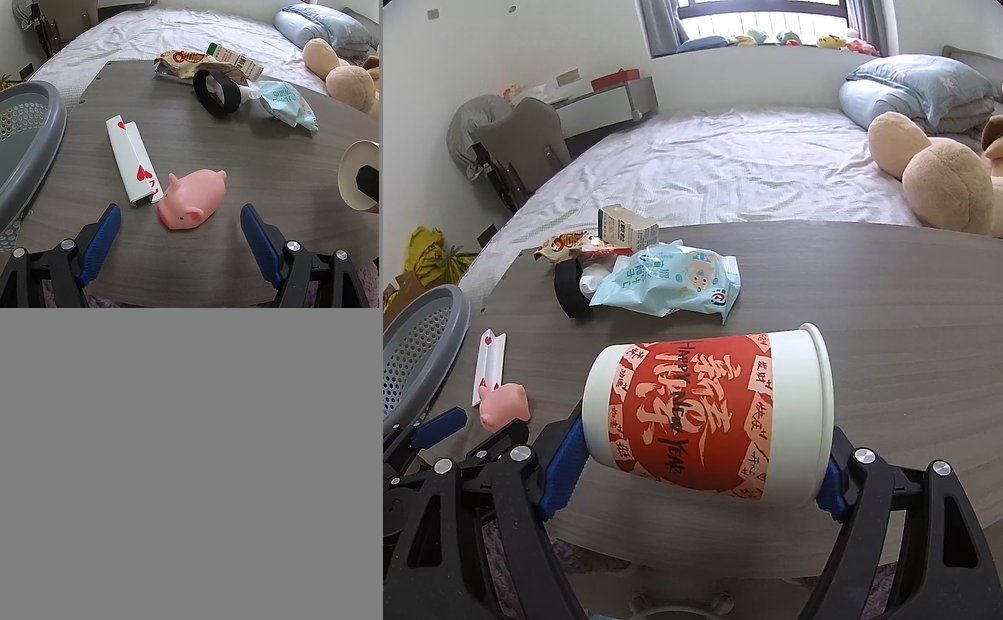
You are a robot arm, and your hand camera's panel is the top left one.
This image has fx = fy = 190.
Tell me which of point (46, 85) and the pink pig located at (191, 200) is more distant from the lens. Point (46, 85)
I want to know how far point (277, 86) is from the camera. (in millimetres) 184 millimetres
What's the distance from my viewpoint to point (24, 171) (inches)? 4.2 inches
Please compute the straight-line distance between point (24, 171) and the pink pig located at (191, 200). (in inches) 5.3 inches
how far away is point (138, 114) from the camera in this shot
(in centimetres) 19.0 centimetres
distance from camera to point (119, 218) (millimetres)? 109 millimetres
